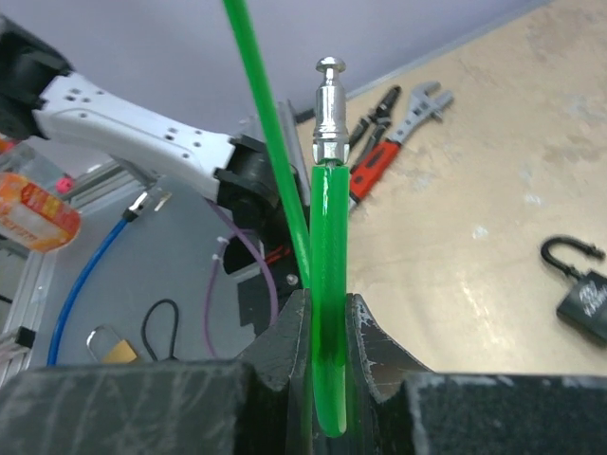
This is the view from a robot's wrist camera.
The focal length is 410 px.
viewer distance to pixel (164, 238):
68.5 centimetres
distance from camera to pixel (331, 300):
12.7 centimetres
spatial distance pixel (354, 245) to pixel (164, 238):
33.2 centimetres
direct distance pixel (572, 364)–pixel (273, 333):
35.5 centimetres
